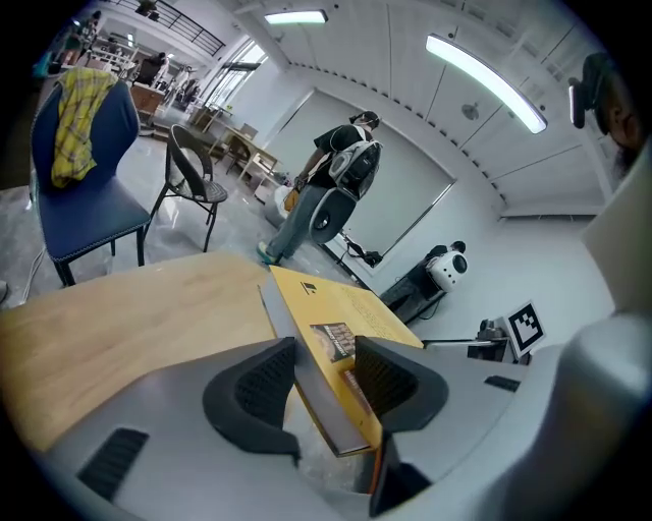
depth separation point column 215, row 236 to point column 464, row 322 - 0.8 feet
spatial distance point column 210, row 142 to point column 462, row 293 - 17.3 feet
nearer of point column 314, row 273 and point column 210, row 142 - point column 314, row 273
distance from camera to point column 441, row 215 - 6.9 feet
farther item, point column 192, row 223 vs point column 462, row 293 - point column 462, row 293
